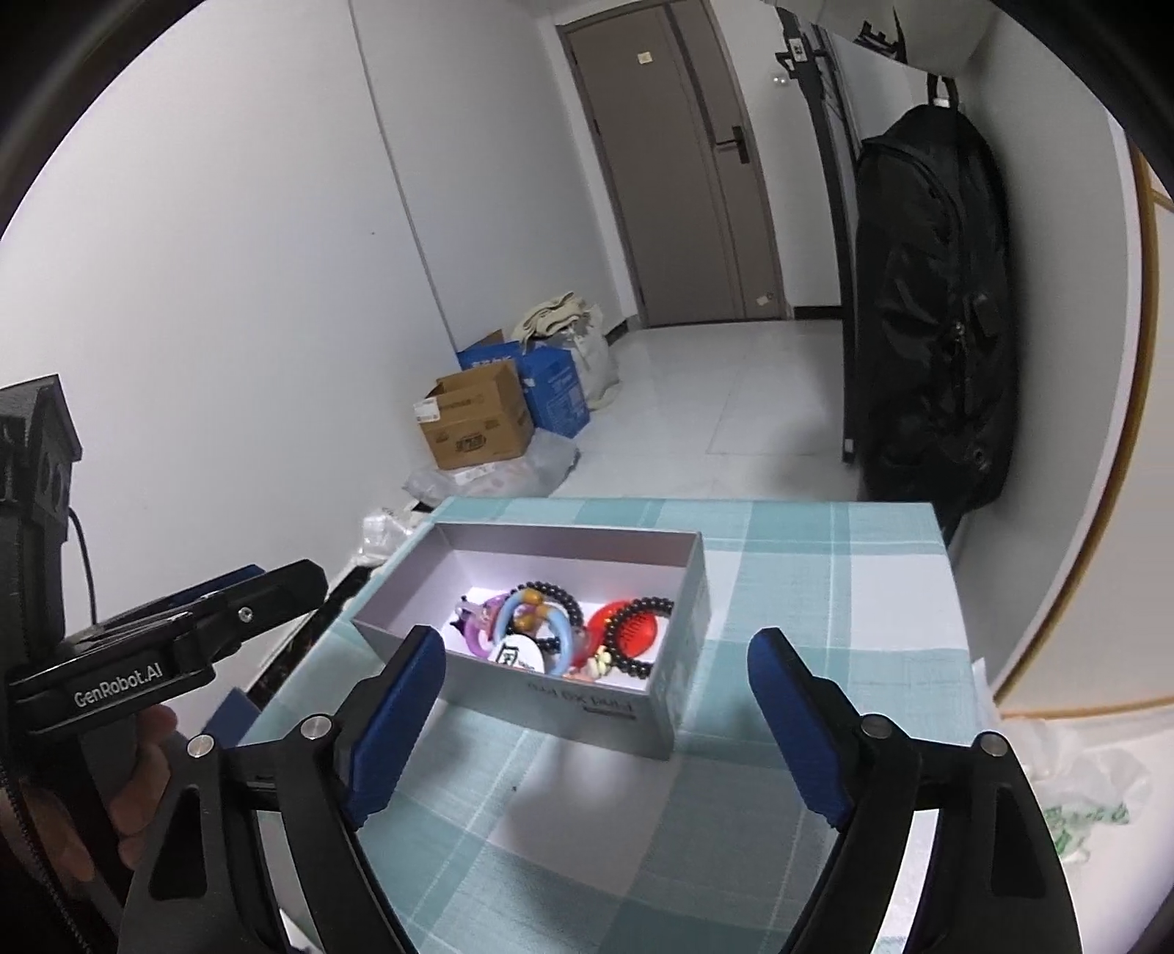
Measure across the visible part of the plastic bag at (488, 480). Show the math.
Physical size ≈ 45.9 cm
Endpoints: (423, 502), (577, 450)
Apparent size = √((577 − 423)² + (502 − 450)²) = 163 px
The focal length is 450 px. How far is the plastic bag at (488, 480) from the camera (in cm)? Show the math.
Distance = focal length × physical size / apparent size = 450 × 45.9 / 163 = 126.7 cm
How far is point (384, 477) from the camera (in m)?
1.129
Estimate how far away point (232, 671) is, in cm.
72.1
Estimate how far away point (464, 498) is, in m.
0.444
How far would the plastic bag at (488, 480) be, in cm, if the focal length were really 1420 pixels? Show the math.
Distance = focal length × physical size / apparent size = 1420 × 45.9 / 163 = 399.9 cm
